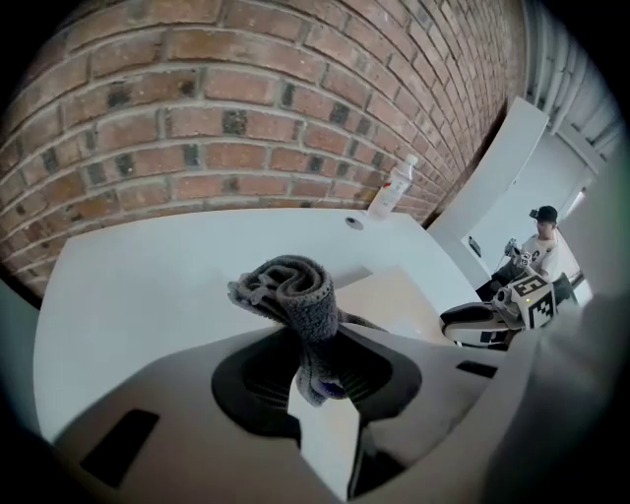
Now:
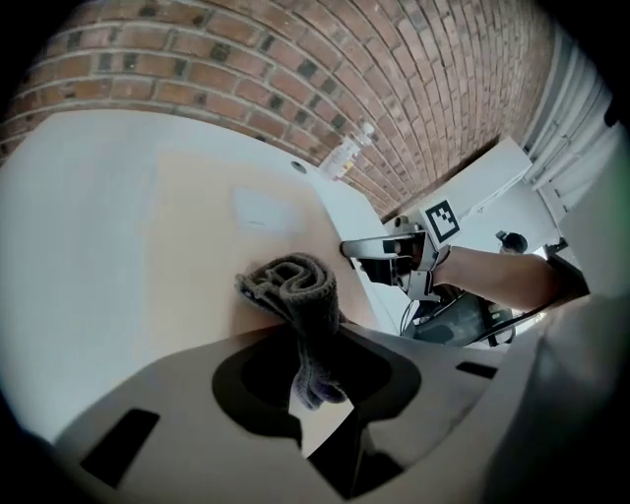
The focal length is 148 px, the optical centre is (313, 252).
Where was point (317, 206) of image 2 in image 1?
[414, 293]
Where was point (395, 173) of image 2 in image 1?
[431, 181]
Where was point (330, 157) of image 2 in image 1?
[377, 198]
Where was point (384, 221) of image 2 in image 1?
[426, 226]
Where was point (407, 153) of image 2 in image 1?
[439, 159]
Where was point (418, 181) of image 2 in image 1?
[451, 177]
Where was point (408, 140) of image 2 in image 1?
[438, 147]
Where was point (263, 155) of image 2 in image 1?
[321, 228]
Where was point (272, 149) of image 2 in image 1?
[323, 213]
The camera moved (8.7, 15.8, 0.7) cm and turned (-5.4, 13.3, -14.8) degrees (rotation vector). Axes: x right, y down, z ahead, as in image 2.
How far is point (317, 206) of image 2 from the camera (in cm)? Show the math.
Same point in image 1: (414, 293)
Lens distortion: too large to triangulate
Estimated depth: about 24.6 cm
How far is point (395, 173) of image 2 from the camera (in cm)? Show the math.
Same point in image 1: (431, 181)
Lens distortion: too large to triangulate
Estimated depth: about 71.5 cm
